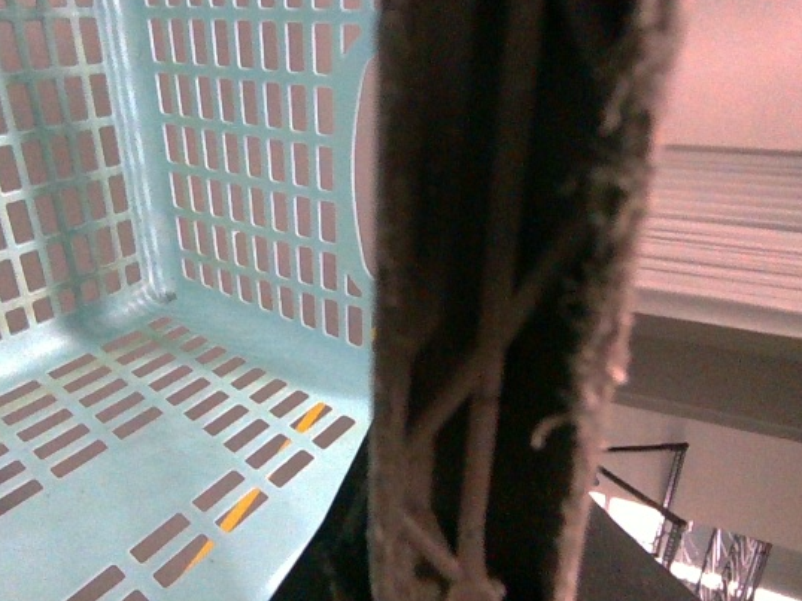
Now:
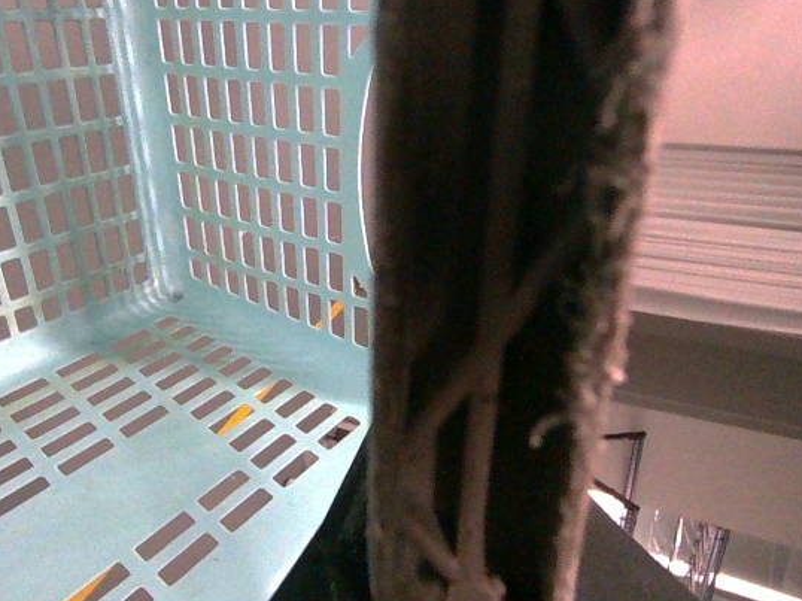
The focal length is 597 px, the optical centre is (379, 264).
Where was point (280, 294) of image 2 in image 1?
[274, 294]
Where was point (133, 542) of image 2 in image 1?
[128, 544]
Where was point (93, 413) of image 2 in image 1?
[85, 415]
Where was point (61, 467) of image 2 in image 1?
[54, 470]
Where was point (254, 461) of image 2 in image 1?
[249, 461]
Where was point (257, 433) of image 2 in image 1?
[251, 433]
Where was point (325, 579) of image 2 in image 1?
on the gripper
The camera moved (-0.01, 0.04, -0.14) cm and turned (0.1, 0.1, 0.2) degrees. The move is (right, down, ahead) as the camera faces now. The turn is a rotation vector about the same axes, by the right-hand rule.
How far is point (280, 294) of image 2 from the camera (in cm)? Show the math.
Same point in image 1: (274, 294)
Lens distortion: small
Corrected for the turn = (274, 294) rotated by (-0.1, -0.1, -0.2) degrees = (273, 295)
Shift in x = 273 - 280 = -7 px, too small to triangulate
Depth by eye ≈ 32.3 cm
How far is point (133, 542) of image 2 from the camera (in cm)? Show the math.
Same point in image 1: (128, 544)
Lens distortion: small
Corrected for the turn = (128, 544) rotated by (-0.1, -0.1, -0.2) degrees = (128, 546)
Shift in x = 128 - 133 = -5 px, too small to triangulate
Depth by eye ≈ 22.5 cm
